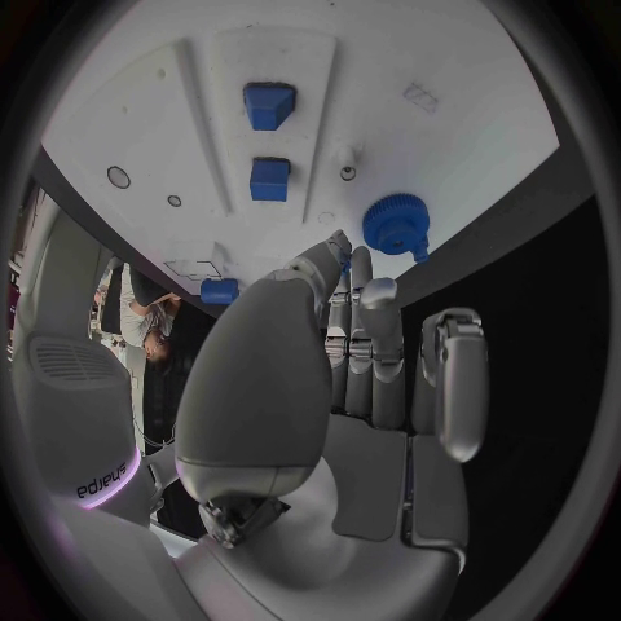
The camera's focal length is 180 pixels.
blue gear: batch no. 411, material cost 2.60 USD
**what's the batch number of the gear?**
Batch no. 411

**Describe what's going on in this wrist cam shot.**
A grey robotic hand is held over a white surface with several blue parts on it, seen through a fisheye lens with a person in the background.

**What's the as-the-crow-flies distance from the blue toothed wheel at pixel (396, 224) to pixel (409, 263)? [centimeters] Answer in a sentence.**
The blue toothed wheel at pixel (396, 224) and pixel (409, 263) are 11.2 centimeters apart.

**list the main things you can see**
A grey robot hand, a white work surface, blue blocks, a blue gear and a person in the background.

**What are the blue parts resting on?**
They're on the white work surface.

